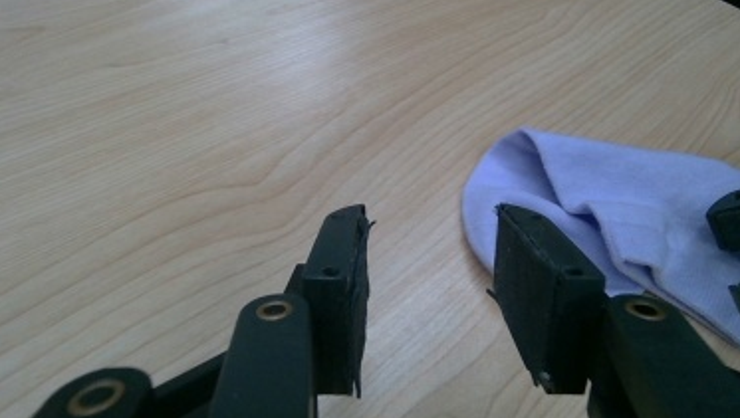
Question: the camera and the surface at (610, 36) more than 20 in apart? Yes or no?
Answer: No

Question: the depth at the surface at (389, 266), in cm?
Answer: Depth: 16.4 cm.

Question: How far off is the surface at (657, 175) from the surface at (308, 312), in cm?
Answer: They're about 17.7 cm apart.

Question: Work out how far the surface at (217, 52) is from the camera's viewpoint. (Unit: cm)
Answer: 23.3 cm or so.

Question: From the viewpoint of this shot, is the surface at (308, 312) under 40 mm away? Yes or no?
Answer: No

